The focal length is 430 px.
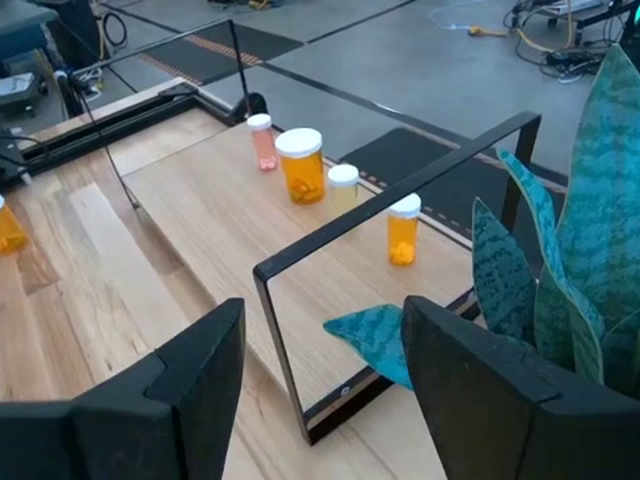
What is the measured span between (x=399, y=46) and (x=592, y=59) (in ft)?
4.100

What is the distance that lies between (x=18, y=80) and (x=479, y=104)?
133.26 inches

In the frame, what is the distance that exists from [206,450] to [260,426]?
0.898 feet

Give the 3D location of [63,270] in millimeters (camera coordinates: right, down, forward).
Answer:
(-301, 35, 482)

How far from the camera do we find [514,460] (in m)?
0.067

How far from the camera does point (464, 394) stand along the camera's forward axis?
81 mm

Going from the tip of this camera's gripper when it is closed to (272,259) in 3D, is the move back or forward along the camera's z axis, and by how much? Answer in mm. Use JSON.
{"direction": "forward", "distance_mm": 91}

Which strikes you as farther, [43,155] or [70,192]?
[43,155]

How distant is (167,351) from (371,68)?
3.227 metres

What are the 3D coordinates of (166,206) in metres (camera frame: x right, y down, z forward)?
(-0.174, -0.038, 0.477)

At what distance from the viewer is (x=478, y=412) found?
3.02 inches

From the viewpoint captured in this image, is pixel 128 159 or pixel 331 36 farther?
pixel 331 36

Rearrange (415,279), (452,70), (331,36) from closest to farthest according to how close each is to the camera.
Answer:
(415,279) < (452,70) < (331,36)

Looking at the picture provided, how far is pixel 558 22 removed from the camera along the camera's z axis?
10.565 feet

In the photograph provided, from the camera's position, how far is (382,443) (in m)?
0.309

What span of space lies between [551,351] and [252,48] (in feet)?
12.914

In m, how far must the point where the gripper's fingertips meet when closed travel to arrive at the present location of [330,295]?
0.249

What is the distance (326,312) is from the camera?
0.344m

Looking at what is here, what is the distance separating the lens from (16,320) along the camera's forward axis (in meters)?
0.429

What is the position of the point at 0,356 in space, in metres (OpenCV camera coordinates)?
(-0.312, 0.114, 0.395)

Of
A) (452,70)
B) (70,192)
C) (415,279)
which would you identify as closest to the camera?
(415,279)

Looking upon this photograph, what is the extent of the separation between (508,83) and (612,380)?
2782mm

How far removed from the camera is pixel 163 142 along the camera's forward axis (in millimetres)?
696

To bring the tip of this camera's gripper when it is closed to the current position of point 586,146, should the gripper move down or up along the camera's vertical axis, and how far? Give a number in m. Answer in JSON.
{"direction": "up", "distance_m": 0.062}

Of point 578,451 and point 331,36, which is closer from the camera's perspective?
point 578,451

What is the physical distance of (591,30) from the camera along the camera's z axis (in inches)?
114.66

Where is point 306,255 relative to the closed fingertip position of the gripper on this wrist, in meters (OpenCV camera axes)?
(-0.009, -0.012, 0.094)
